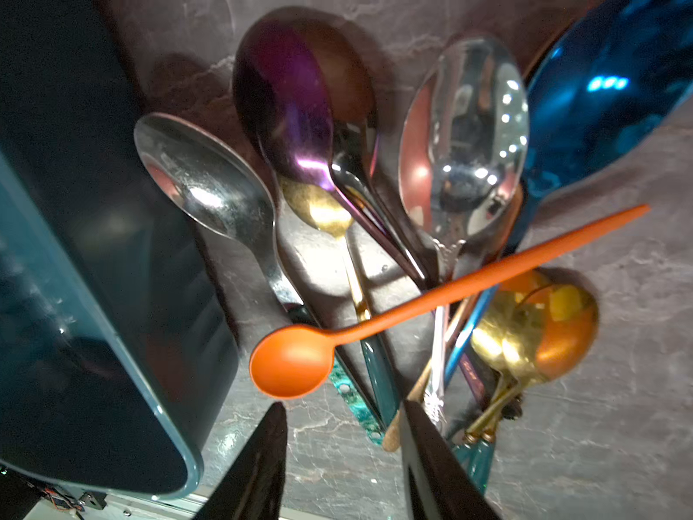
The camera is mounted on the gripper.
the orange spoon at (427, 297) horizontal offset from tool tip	36 mm right
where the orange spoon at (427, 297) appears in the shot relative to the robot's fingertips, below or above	above
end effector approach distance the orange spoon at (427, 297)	43 mm
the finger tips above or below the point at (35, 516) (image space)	above
